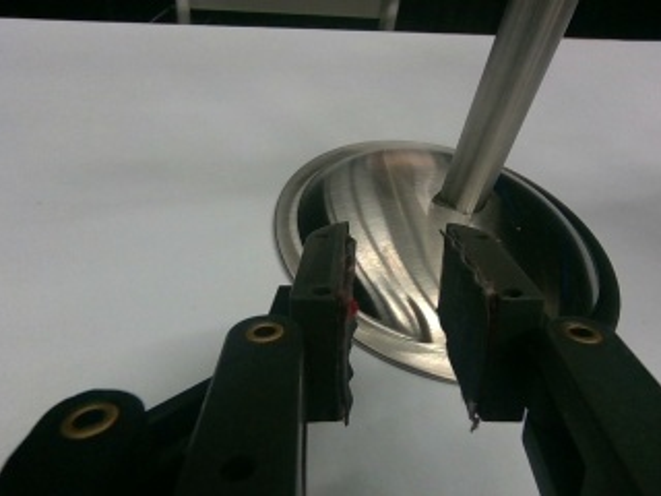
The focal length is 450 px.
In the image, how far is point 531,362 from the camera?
7.3 cm

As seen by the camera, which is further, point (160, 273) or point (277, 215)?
point (277, 215)

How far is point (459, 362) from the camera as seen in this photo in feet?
0.30

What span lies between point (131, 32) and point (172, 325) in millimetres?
249

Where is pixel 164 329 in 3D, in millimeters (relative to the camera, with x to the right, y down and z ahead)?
(-52, 26, 144)

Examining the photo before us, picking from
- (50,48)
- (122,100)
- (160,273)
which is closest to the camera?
(160,273)

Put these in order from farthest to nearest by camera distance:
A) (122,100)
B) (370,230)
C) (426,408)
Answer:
(122,100), (370,230), (426,408)

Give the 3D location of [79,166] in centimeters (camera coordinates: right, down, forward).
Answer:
(-10.7, -3.5, 19.7)

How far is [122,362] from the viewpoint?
13.4cm

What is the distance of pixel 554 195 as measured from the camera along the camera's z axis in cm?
23.3

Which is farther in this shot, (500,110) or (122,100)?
(122,100)

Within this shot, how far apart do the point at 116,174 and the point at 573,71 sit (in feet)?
1.27

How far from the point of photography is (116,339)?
0.14 m

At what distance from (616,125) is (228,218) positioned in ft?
0.97

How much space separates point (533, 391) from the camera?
0.236 feet

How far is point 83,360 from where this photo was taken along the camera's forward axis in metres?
0.13

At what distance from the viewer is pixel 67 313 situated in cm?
14.4

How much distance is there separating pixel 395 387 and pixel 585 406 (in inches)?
3.41

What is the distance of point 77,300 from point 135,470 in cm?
11.0

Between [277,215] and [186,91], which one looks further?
[186,91]

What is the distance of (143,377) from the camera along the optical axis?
0.13 meters

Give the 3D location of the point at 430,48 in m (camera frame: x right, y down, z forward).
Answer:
(0.085, -0.169, 0.376)

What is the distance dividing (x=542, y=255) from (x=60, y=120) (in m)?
0.23
